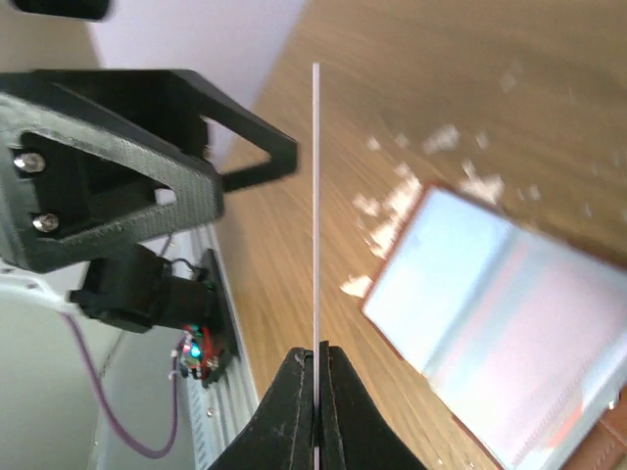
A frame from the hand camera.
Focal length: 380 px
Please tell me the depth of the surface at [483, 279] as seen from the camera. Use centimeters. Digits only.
19.7
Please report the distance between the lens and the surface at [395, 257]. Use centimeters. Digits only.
25.4
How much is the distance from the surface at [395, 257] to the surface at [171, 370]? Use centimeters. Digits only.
40.9
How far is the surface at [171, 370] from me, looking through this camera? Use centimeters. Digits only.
52.7
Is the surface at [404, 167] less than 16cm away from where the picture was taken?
No
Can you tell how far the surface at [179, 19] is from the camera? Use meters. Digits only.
0.564
